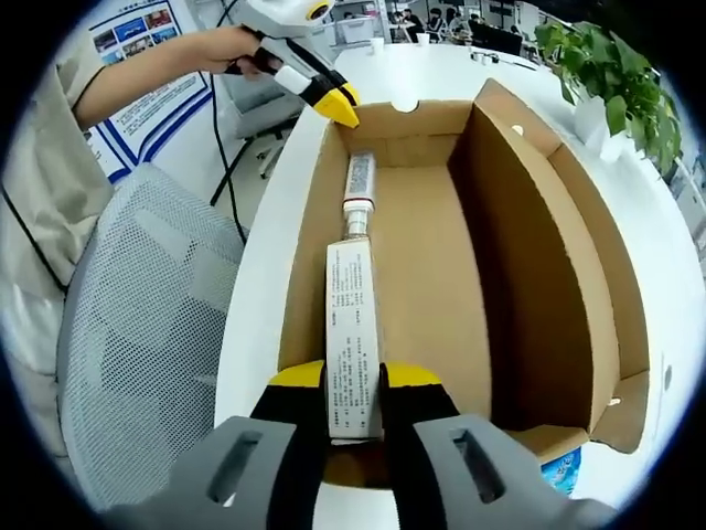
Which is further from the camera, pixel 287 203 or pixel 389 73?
pixel 389 73

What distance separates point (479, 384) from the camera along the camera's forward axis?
140 millimetres

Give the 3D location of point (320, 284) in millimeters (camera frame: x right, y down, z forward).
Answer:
(-21, 15, 146)

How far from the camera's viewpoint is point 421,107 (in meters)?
0.194

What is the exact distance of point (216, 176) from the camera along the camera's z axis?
5.196ft

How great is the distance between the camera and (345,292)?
0.420 feet

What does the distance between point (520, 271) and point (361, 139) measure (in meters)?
0.206

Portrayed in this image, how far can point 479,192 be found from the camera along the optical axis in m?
0.206

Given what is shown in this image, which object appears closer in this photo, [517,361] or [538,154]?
[517,361]

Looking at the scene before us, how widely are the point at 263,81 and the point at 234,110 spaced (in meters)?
0.314

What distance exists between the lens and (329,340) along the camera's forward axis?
11.5 cm

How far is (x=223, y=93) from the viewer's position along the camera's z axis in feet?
4.436

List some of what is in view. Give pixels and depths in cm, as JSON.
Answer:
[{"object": "small carton", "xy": [353, 331], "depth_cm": 11.6}, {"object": "tube", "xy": [359, 188], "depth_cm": 21.8}]

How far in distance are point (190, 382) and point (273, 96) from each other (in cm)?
187.4

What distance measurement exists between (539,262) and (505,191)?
0.070 m

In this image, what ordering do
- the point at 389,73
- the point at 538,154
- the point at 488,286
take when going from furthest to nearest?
the point at 389,73 > the point at 538,154 > the point at 488,286

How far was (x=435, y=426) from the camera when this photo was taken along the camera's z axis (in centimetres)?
5.6

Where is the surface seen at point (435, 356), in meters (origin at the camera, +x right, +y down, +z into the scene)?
(0.062, 0.073, 0.159)
